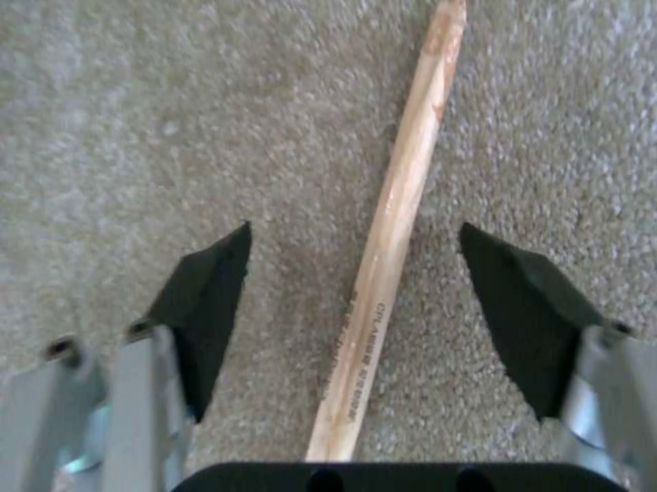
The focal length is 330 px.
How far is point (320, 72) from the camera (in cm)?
14.6
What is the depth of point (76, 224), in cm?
16.0
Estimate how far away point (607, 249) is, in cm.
11.9
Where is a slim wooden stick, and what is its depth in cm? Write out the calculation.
Position in the image: (400, 205)
Edges: (371, 226), (410, 237)
Size in the image = √((410 − 371)² + (237 − 226)²) = 41 px
Actual size ≈ 1.5 cm
Depth = focal length × actual size ÷ size in the image = 330 × 1.5 ÷ 41 = 12.1 cm
